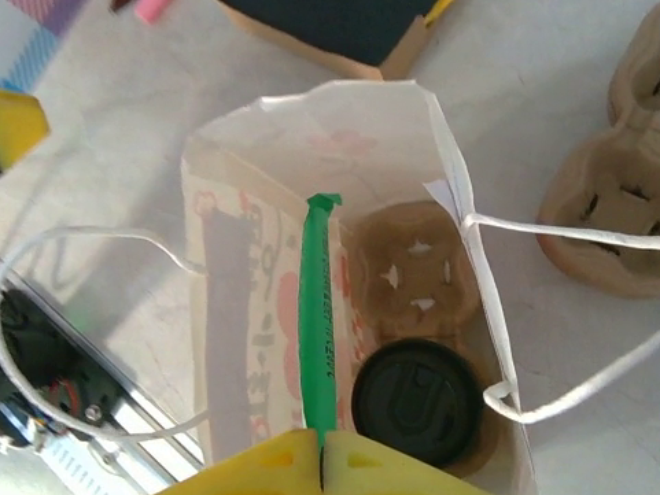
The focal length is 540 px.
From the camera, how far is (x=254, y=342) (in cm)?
29.4

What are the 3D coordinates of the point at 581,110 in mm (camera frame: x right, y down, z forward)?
(216, -118, 471)

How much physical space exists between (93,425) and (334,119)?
43.6 cm

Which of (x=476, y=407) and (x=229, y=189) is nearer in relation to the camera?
(x=229, y=189)

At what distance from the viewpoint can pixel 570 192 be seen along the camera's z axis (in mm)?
384

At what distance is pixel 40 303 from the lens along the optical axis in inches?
23.60

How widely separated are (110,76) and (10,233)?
0.225 metres

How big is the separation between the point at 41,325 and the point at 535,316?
1.623ft

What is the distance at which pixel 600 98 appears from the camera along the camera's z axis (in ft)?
1.534

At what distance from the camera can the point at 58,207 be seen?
0.618m

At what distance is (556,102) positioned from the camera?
0.478 metres

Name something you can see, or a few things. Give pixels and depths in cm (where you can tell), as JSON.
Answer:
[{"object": "white string handle", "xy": [627, 361]}, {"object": "cardboard cup tray", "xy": [416, 268], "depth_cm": 48.4}, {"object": "green straw", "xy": [317, 324], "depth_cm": 11.2}]

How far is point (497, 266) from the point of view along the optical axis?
1.529 feet

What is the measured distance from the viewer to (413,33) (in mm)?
483

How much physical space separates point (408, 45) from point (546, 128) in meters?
0.142

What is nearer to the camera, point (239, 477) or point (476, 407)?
point (239, 477)

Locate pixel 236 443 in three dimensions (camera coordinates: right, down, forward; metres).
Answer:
(-0.045, 0.095, 0.257)

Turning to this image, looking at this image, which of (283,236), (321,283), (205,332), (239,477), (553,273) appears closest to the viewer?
(239,477)
